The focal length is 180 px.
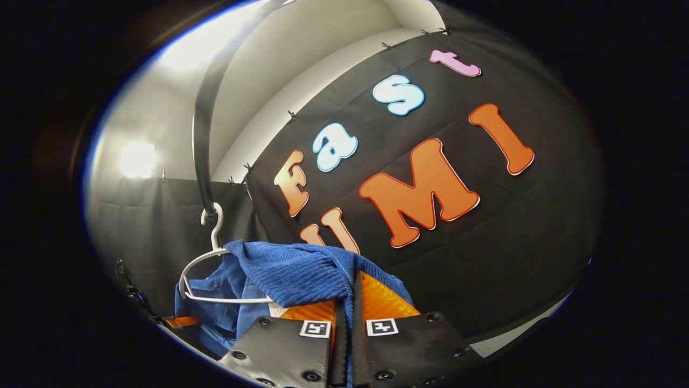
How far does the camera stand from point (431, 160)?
0.566m

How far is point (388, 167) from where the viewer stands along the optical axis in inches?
25.37

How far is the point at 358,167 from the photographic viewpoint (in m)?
0.710

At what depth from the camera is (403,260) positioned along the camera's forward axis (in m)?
0.617

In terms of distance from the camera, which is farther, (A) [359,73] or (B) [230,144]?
(B) [230,144]

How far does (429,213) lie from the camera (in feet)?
1.857

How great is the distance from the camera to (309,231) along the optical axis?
0.801 meters

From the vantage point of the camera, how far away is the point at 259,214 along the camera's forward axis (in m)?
1.020

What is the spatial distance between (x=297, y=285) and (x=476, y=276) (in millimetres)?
735

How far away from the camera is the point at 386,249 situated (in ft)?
2.100

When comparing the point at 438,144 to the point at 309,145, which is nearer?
the point at 438,144

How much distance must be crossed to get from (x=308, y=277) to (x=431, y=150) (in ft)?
2.070

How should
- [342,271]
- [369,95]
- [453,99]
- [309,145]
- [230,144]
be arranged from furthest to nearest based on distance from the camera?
[230,144], [309,145], [369,95], [453,99], [342,271]

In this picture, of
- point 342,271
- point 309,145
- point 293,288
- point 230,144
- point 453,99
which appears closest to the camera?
point 293,288

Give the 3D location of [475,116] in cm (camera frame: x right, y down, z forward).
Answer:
(51.3, -36.9, 46.3)

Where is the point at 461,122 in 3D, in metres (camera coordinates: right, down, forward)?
(0.449, -0.334, 0.500)

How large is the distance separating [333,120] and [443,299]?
43.41 inches

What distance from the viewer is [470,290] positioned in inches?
19.26

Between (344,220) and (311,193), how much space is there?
0.226 metres

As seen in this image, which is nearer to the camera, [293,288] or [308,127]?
[293,288]

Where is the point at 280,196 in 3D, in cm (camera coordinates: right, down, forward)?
(-36.8, -1.2, 92.2)

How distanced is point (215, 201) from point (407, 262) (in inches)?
44.69

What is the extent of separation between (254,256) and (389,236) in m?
0.554
